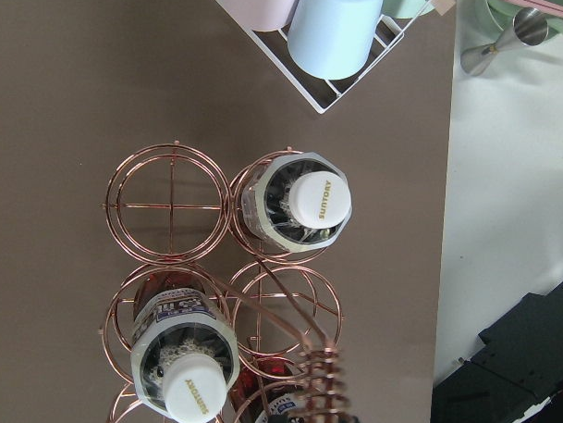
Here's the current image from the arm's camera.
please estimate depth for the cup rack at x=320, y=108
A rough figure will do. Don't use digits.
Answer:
Forty-seven centimetres.
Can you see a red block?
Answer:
Nope.
